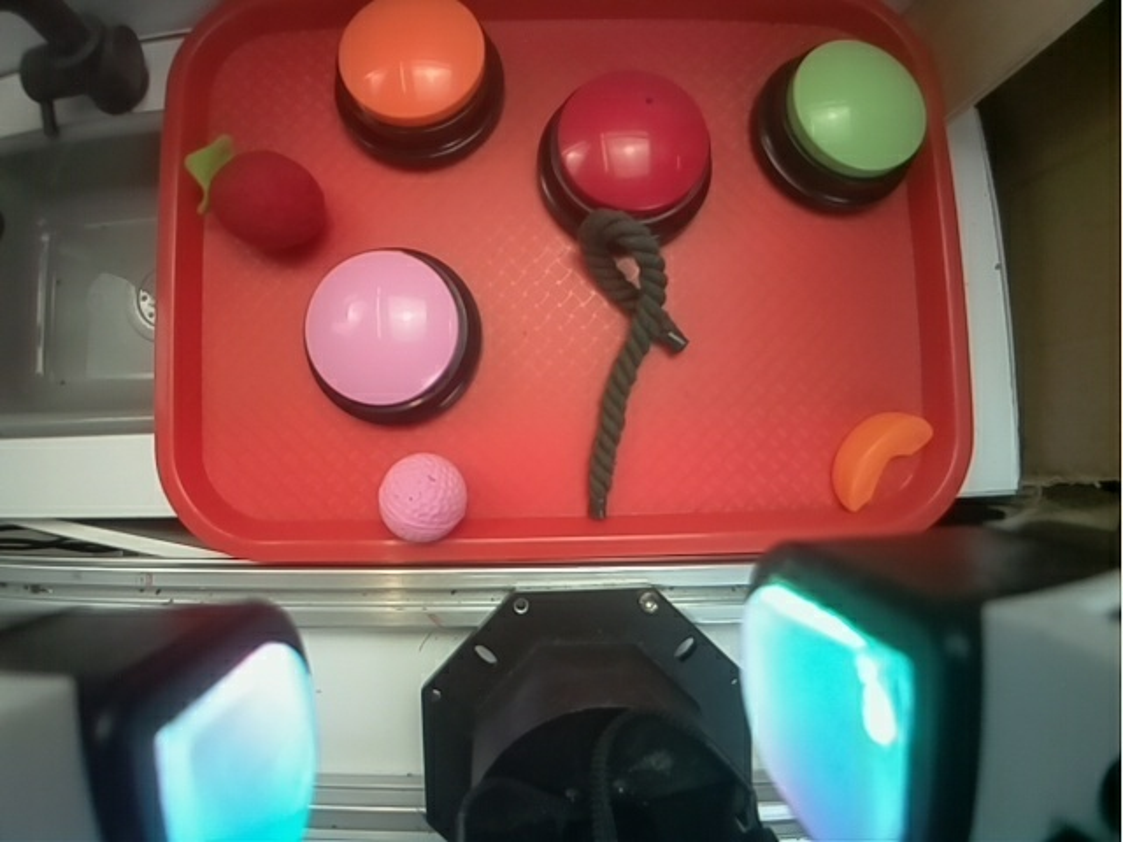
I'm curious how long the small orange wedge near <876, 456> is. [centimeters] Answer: I make the small orange wedge near <876, 456> about 5.7 cm.
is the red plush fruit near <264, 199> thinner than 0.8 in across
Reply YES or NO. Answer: NO.
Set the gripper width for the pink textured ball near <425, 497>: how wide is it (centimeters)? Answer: Close to 4.2 cm.
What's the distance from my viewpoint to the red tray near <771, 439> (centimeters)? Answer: Its depth is about 29.4 cm.
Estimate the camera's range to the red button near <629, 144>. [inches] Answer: 10.2 in from the camera.
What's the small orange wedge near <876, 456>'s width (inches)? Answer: Around 1.0 in, I'd say.
